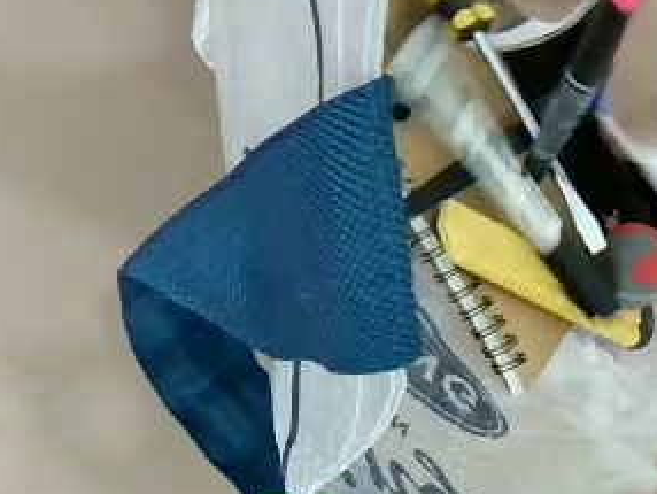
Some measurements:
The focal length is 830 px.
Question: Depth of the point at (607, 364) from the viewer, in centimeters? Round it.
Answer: Roughly 35 centimeters.

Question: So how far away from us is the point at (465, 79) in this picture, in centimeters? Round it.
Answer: Roughly 30 centimeters.

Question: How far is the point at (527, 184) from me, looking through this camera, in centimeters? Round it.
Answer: Roughly 30 centimeters.

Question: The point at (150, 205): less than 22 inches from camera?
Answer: Yes.

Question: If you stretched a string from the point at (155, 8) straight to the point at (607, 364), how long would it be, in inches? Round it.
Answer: Roughly 10 inches.

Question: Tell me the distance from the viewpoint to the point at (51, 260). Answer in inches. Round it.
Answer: Roughly 14 inches.

